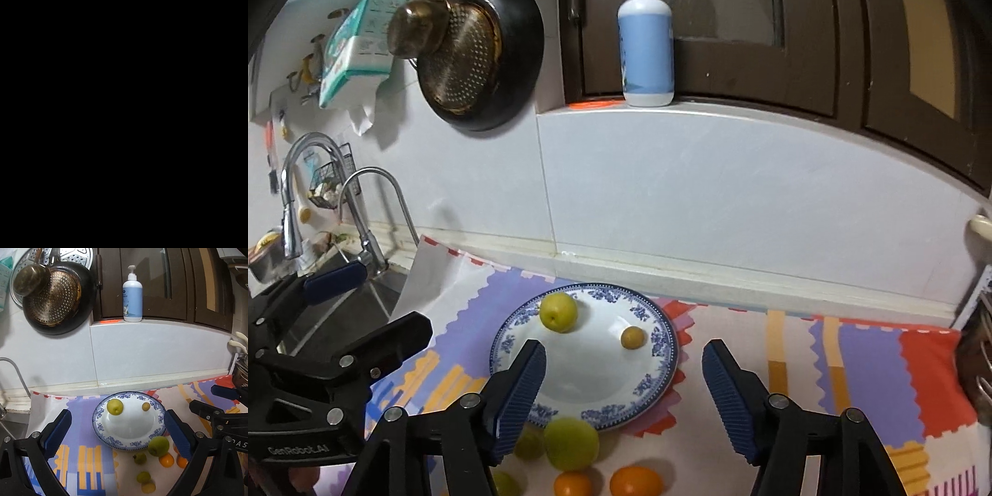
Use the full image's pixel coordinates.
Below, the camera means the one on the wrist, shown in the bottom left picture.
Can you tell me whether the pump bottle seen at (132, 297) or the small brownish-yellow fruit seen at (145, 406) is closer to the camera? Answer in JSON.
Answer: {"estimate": "pump bottle"}
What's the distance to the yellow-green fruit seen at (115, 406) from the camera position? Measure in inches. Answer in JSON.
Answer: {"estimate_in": 12.8}
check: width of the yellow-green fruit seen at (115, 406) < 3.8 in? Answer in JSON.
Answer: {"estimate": true}
